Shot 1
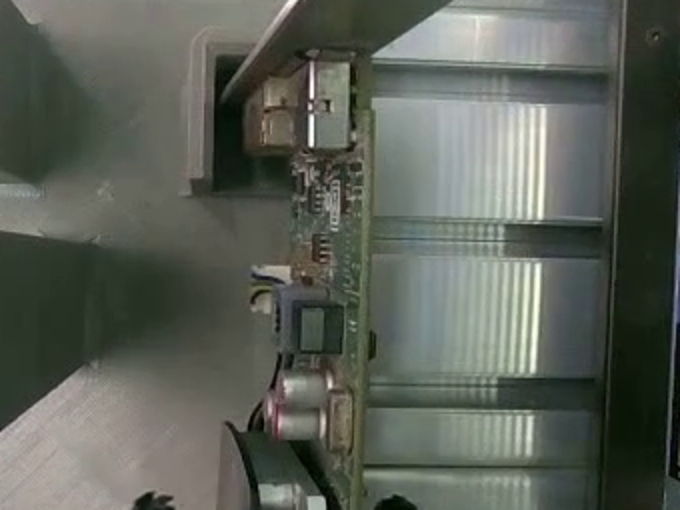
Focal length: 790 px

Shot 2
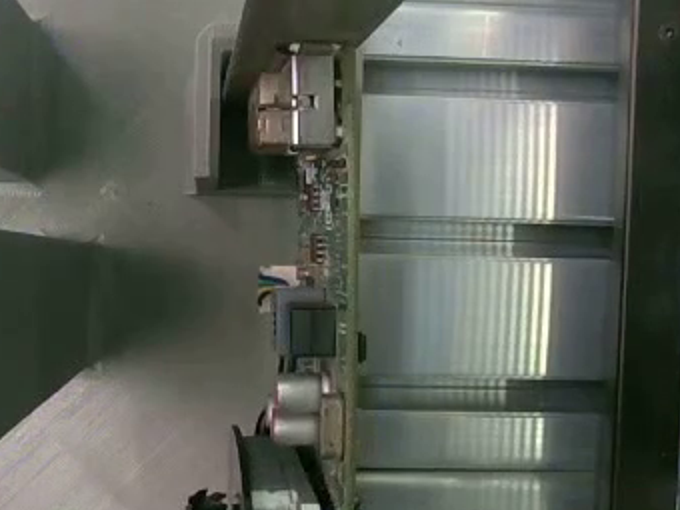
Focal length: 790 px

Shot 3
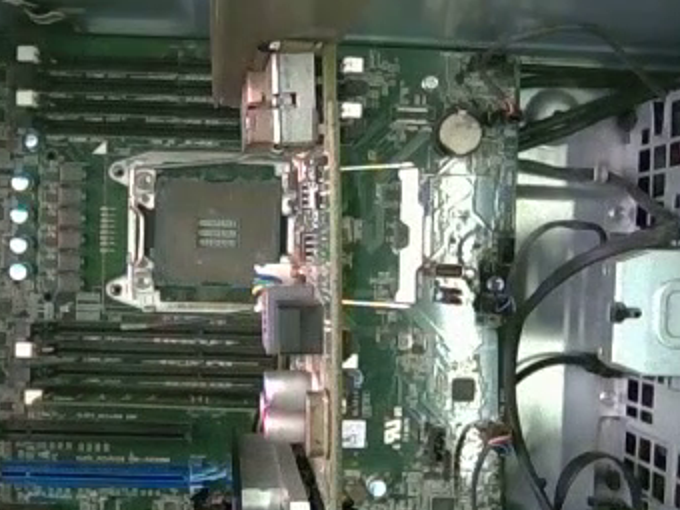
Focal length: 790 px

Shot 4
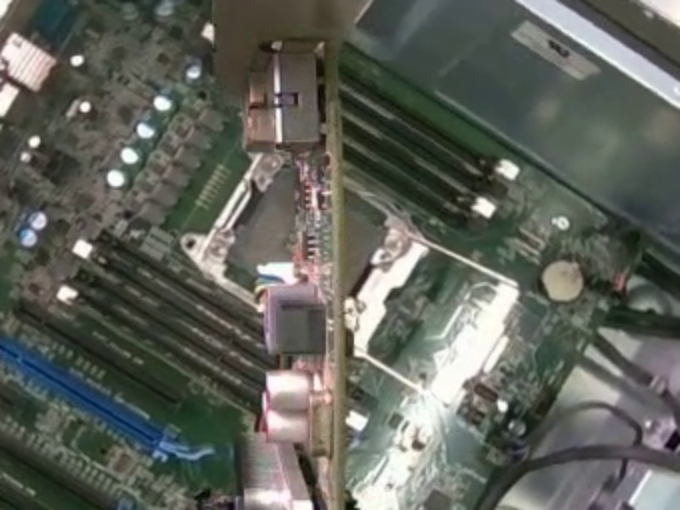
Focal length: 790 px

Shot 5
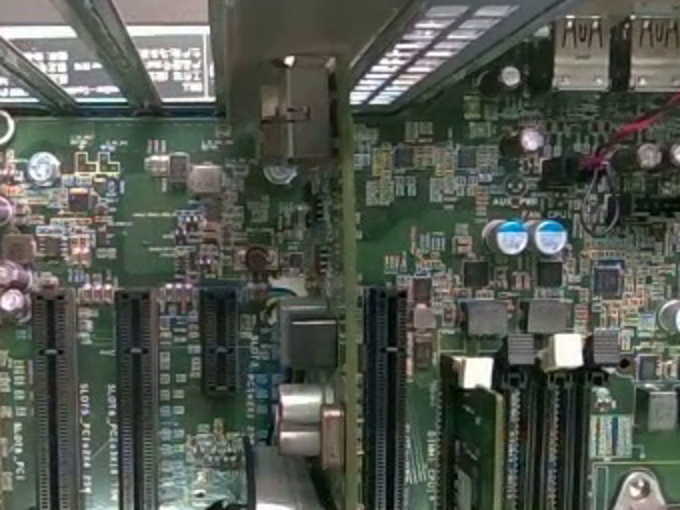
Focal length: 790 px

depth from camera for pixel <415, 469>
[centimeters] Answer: Around 20.2 centimetres.
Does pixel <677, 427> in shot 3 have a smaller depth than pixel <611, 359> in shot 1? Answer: No.
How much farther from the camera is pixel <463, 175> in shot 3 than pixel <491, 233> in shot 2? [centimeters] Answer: 17.9 centimetres.
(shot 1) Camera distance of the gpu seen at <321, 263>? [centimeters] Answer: Around 13.7 centimetres.
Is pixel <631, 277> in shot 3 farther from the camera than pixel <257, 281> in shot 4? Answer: No.
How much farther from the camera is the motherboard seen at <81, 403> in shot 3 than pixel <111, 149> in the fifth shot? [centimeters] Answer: 16.5 centimetres.
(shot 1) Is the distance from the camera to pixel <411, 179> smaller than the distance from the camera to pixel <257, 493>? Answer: No.
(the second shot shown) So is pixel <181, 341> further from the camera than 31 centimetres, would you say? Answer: No.
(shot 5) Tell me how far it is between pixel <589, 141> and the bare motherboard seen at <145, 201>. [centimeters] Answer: Around 11.2 centimetres.
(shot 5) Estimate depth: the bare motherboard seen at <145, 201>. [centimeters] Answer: Around 19.2 centimetres.
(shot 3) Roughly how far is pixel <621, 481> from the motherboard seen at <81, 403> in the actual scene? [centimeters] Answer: Around 26.6 centimetres.
